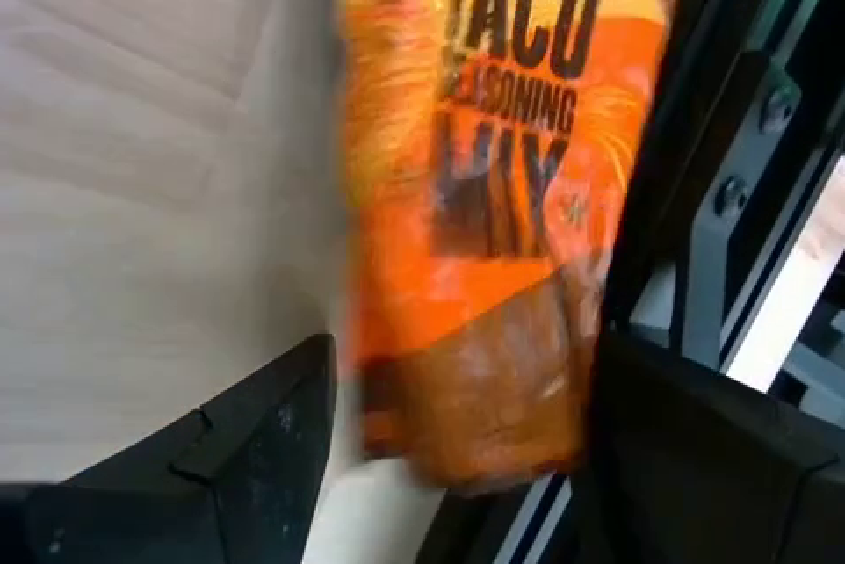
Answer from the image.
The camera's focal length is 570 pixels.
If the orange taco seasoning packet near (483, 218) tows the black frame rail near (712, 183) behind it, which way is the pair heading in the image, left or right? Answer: Left
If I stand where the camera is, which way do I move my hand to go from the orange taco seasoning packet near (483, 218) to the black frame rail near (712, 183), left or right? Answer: Right
